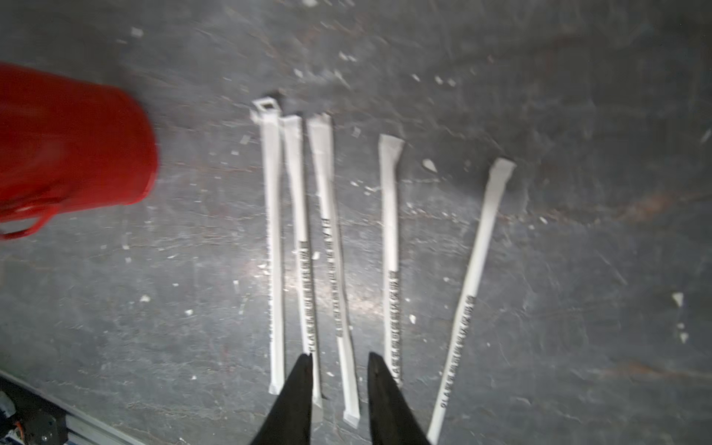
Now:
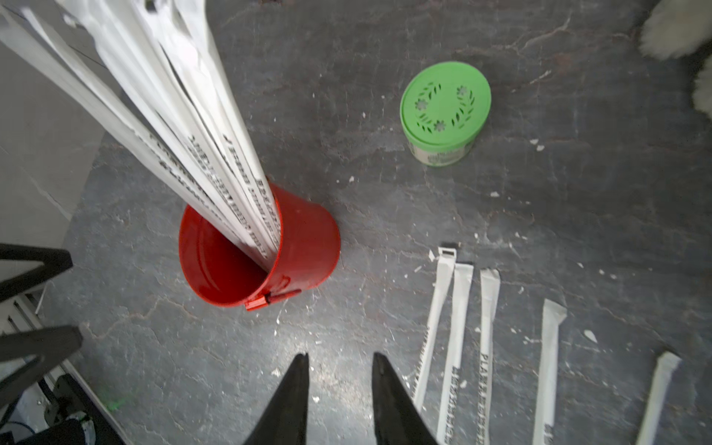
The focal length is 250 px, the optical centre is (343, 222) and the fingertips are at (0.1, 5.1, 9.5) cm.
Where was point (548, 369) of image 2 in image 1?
[388, 214]
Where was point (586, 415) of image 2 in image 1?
[428, 251]
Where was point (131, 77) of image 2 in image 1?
out of view
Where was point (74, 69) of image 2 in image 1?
out of view
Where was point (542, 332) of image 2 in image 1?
[381, 176]
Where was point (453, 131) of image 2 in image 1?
out of view
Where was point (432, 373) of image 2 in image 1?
[285, 253]
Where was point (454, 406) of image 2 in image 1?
[308, 279]
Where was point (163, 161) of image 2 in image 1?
out of view
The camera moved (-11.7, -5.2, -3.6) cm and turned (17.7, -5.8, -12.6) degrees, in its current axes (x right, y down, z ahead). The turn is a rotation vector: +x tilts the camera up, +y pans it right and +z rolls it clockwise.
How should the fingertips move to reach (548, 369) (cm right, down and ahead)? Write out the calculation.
In image 1: (388, 214)
Lens distortion: small
With the camera's turn undone = (388, 214) rotated by (-17.7, 5.8, 12.6) degrees = (409, 307)
Parallax in x = 409 - 548 = -139 px
Pixels from centre = 409 - 343 = 66 px
Depth = (focal length * move right - pixels from centre * move ahead) / parallax = (250 * (-11.7) - 66 * (-3.6)) / (-139) = (-2925 - (-237.6)) / (-139) = -2687.4 / (-139) = 19.3 cm
Right of the camera: about 16.0 cm
Down from the camera: about 10.6 cm
Offset = (right, down, depth) - fingertips = (16.0, 10.6, 19.3) - (0.1, 5.1, 9.5) = (15.9, 5.5, 9.8) cm
Would the fingertips close on that exact spot? no
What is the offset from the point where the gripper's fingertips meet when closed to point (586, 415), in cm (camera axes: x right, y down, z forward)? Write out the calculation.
In image 1: (428, 251)
Lens distortion: small
With the camera's turn undone = (428, 251) rotated by (-17.7, 5.8, 12.6) degrees = (449, 362)
Parallax in x = 449 - 586 = -137 px
Pixels from centre = 449 - 343 = 106 px
Depth = (focal length * move right - pixels from centre * move ahead) / parallax = (250 * (-11.7) - 106 * (-3.6)) / (-137) = (-2925 - (-381.6)) / (-137) = -2543.4 / (-137) = 18.6 cm
Right of the camera: about 18.2 cm
Down from the camera: about 13.5 cm
Offset = (right, down, depth) - fingertips = (18.2, 13.5, 18.6) - (0.1, 5.1, 9.5) = (18.1, 8.4, 9.1) cm
Would the fingertips close on that exact spot? no
